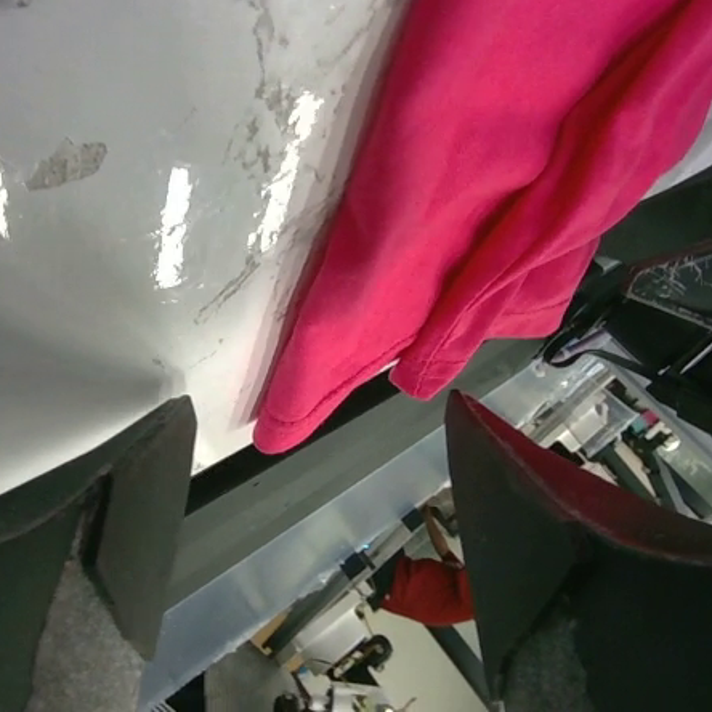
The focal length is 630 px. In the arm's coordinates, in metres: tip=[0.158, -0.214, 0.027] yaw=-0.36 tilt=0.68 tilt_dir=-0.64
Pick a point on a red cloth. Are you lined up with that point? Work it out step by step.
Red cloth: pixel (557, 71)
Spot straight below the gripper: (254, 336)
Error right in the image ≈ 0.084 m
Error up in the image ≈ 0.043 m
Image right, in the arm's axes = (cos(yaw), sin(yaw)) = (cos(-0.36), sin(-0.36)) = (0.936, -0.352)
Image up, in the arm's axes = (-sin(yaw), cos(yaw)) = (0.352, 0.936)
Move = error right × image right + error up × image up = 0.084 × (0.936, -0.352) + 0.043 × (0.352, 0.936) = (0.094, 0.011) m
Goal = tip + move = (0.158, -0.214) + (0.094, 0.011) = (0.252, -0.203) m
Length of the move = √(0.094² + 0.011²) = 0.095 m
Lined up (within 0.02 m)? 0.095 ≥ 0.02, so no
